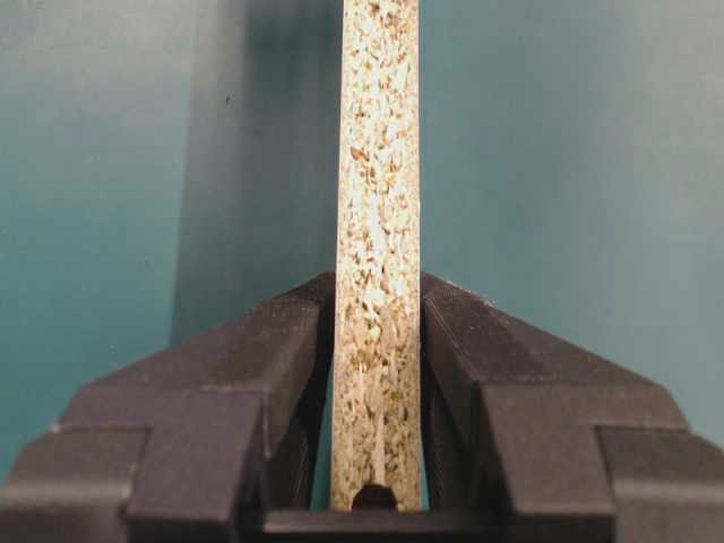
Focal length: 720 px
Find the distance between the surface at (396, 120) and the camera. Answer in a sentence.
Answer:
The camera is separated from the surface at (396, 120) by 138 millimeters.
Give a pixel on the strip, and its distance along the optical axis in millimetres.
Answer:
(377, 283), 129 millimeters
